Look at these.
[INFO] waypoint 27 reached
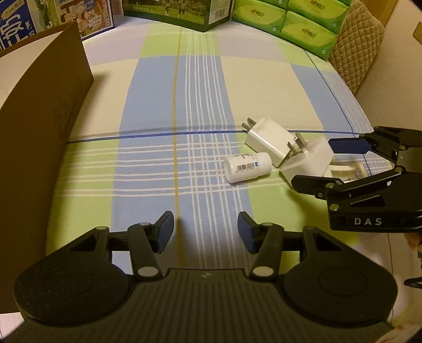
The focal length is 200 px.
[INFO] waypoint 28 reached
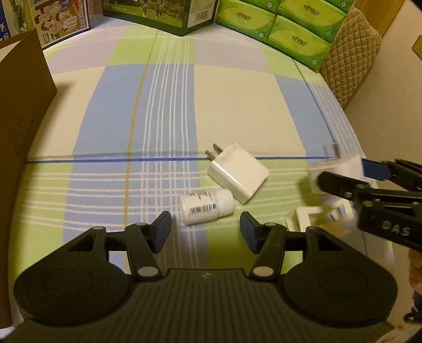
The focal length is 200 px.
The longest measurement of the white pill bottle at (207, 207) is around 1.9 inches.
